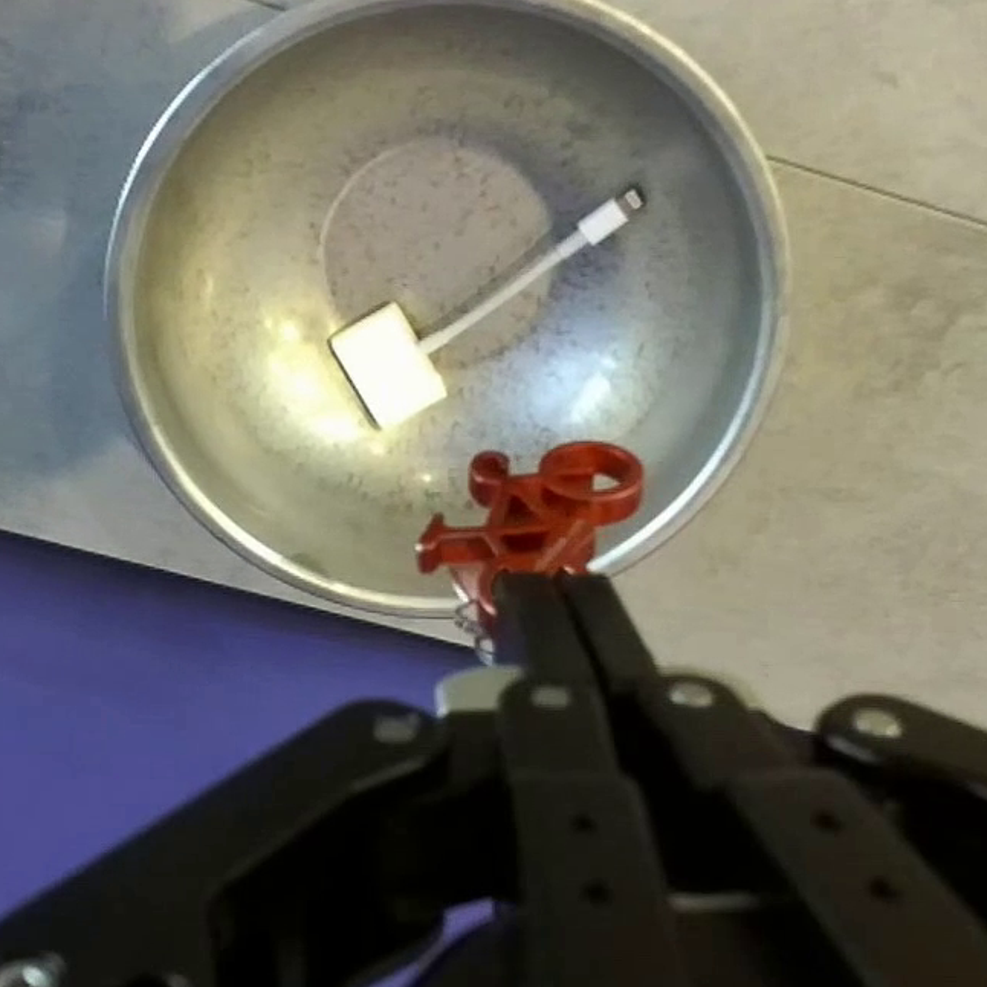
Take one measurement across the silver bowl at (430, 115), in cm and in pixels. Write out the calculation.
True span: about 19.3 cm
Edge pixels: (118, 370), (778, 205)
Apparent span = sqrt((778 - 118)^2 + (370 - 205)^2) = 680 px
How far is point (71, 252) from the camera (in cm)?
40.8
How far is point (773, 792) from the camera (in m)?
0.102
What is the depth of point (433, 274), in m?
0.392
